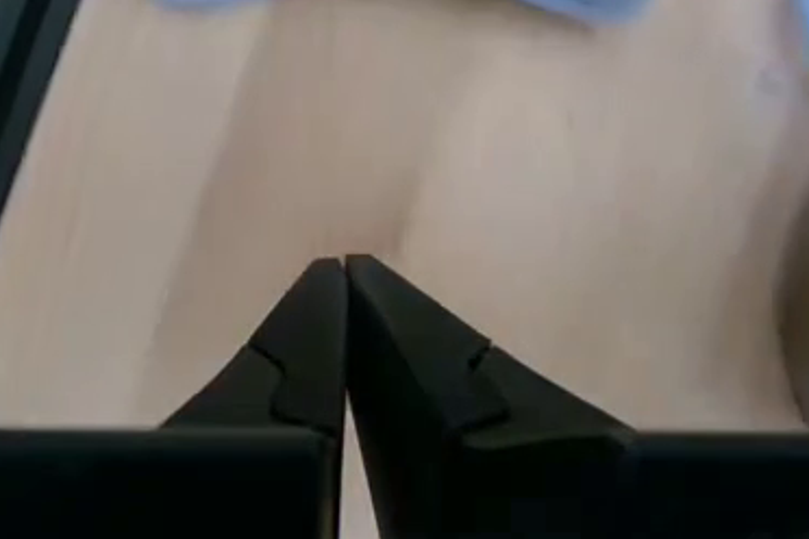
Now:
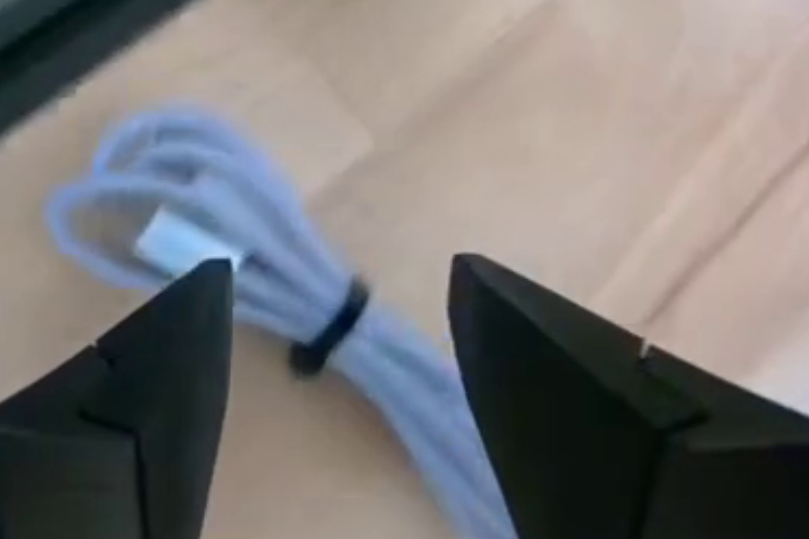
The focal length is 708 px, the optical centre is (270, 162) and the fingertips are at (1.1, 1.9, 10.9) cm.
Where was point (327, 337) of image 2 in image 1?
out of view
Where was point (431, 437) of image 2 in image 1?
out of view
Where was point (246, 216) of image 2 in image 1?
out of view
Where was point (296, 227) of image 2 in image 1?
out of view
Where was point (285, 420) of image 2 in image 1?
[389, 22]
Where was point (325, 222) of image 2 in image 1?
out of view
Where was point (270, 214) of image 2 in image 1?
out of view
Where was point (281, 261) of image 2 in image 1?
out of view
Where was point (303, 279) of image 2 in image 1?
out of view
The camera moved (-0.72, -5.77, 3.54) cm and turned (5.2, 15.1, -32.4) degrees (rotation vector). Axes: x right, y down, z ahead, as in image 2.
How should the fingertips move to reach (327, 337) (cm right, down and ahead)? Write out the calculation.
Match in image 1: out of view, so can't triangulate
Depth ~ 12.5 cm
Right of the camera = (x - centre x) * depth / focal length = (327 - 270) * 12.5 / 708 = 1.0 cm
Down from the camera = (y - centre y) * depth / focal length = (337 - 162) * 12.5 / 708 = 3.1 cm
Offset = (right, down, depth) - fingertips = (1.0, 3.1, 12.5) - (1.1, 1.9, 10.9) = (-0.1, 1.2, 1.6) cm
Between the fingers? maybe
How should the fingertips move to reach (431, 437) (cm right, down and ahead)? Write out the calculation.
Match in image 1: out of view, so can't triangulate
Depth ~ 12.9 cm
Right of the camera = (x - centre x) * depth / focal length = (431 - 270) * 12.9 / 708 = 2.9 cm
Down from the camera = (y - centre y) * depth / focal length = (437 - 162) * 12.9 / 708 = 5.0 cm
Offset = (right, down, depth) - fingertips = (2.9, 5.0, 12.9) - (1.1, 1.9, 10.9) = (1.8, 3.1, 2.0) cm
Between the fingers? no
